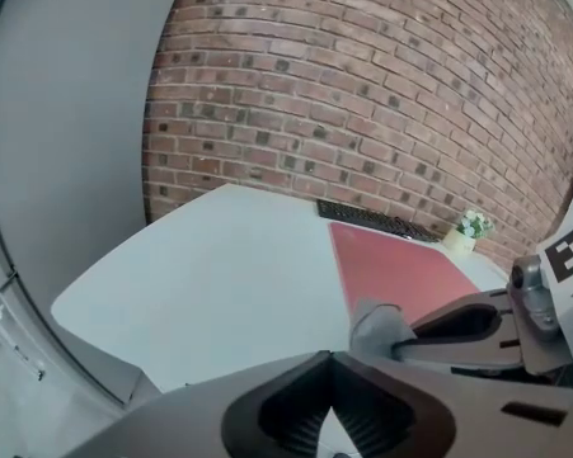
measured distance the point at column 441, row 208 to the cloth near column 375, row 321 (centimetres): 75.9
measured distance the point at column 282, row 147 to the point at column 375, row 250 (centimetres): 43.7
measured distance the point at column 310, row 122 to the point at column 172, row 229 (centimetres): 49.3
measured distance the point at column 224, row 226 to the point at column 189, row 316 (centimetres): 21.6
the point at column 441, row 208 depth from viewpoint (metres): 0.620
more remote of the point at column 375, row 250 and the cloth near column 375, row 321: point at column 375, row 250
